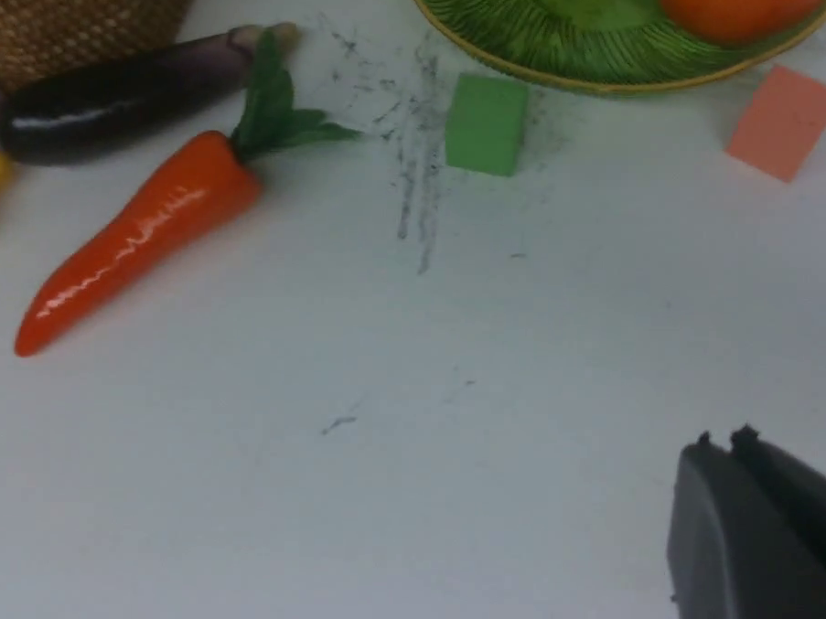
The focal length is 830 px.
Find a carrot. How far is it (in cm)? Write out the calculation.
Location: (201, 190)
Endpoints: (13, 348), (293, 100)
Apparent size = √((293 − 13)² + (348 − 100)²) = 374 px
True size ≈ 18.5 cm
Depth = focal length × true size / apparent size = 830 × 18.5 / 374 = 41.1 cm
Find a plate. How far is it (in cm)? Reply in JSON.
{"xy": [567, 27], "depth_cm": 46.4}
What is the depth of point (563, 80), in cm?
41.6
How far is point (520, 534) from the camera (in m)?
0.359
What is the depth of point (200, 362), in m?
0.404
